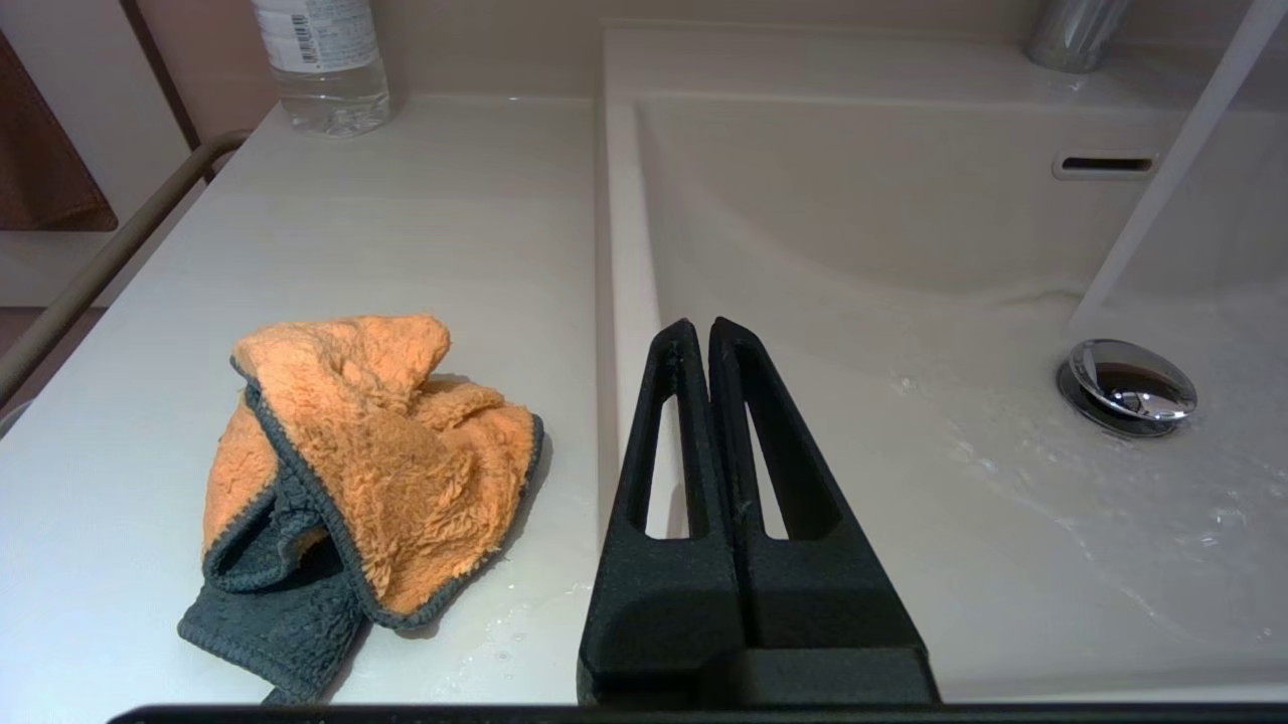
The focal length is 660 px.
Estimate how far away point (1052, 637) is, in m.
0.22
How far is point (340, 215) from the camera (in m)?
0.36
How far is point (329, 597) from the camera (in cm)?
18.2
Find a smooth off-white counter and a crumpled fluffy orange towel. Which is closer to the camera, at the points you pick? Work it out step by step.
Smooth off-white counter: at (423, 231), depth ≈ 35.7 cm
Crumpled fluffy orange towel: at (382, 454), depth ≈ 17.7 cm
Comparison: 17.7 < 35.7
Closer: crumpled fluffy orange towel
